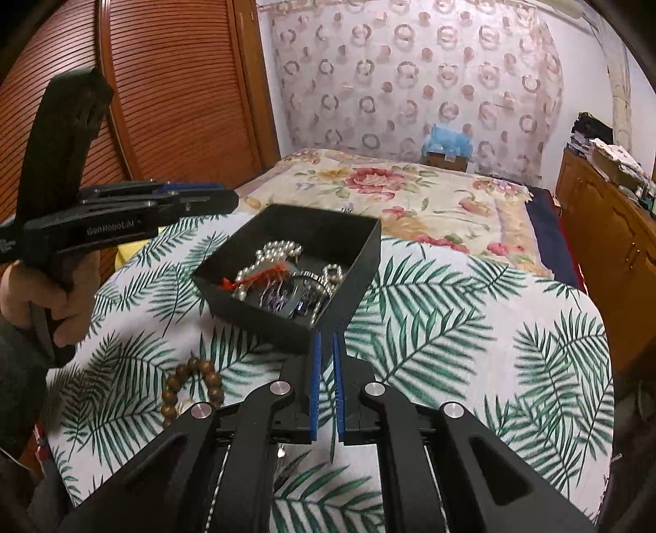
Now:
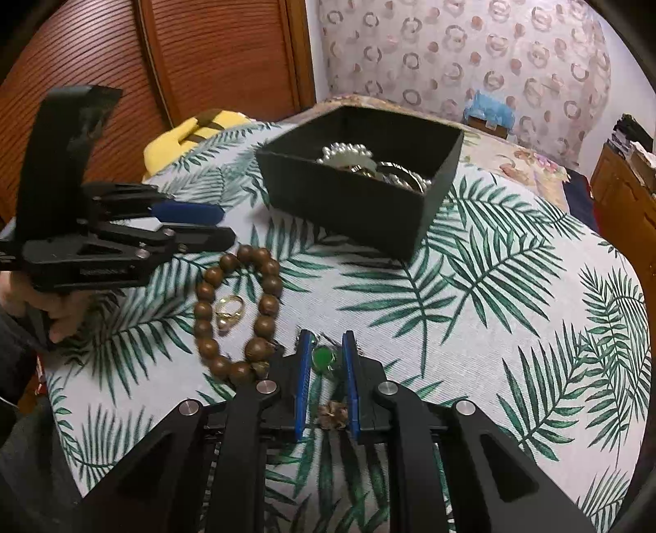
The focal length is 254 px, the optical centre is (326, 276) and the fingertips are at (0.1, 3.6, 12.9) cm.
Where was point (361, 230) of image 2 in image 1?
[280, 343]
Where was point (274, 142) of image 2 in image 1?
[214, 252]
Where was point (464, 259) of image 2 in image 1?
[377, 355]
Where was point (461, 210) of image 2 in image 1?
[382, 300]
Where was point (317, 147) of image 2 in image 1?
[253, 250]
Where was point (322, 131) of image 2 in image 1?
[257, 230]
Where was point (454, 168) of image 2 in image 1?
[370, 261]
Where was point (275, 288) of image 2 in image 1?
[217, 396]
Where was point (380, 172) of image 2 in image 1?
[298, 279]
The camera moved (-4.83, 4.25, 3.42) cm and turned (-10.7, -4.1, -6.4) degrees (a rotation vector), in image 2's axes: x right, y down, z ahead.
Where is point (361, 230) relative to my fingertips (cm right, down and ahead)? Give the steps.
Match in image 1: (280, 343)
Lens distortion: small
Corrected for the turn = (280, 343) rotated by (10.7, 4.1, 6.4) degrees = (295, 289)
Parallax in x = 295 - 361 = -66 px
Pixels from centre = 295 - 326 = -31 px
Depth = (focal length * move right - pixels from centre * move ahead) / parallax = (254 * (-4.83) - (-31) * 3.42) / (-66) = (-1226.82 - (-106.02)) / (-66) = -1120.8 / (-66) = 17.0 cm
Right of the camera = (x - centre x) * depth / focal length = (361 - 326) * 17.0 / 254 = 2.3 cm
Down from the camera = (y - centre y) * depth / focal length = (230 - 276) * 17.0 / 254 = -3.1 cm
Offset = (right, down, depth) - fingertips = (2.3, -3.1, 17.0) - (0.1, 3.6, 12.9) = (2.2, -6.7, 4.1) cm
Between the fingers? no
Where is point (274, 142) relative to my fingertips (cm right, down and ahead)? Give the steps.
Match in image 1: (214, 252)
Lens distortion: too large to triangulate
Estimated depth ~ 17.4 cm
Right of the camera ~ -4.1 cm
Down from the camera ~ -10.5 cm
Offset = (right, down, depth) - fingertips = (-4.1, -10.5, 17.4) - (0.1, 3.6, 12.9) = (-4.2, -14.1, 4.5) cm
Between the fingers? no
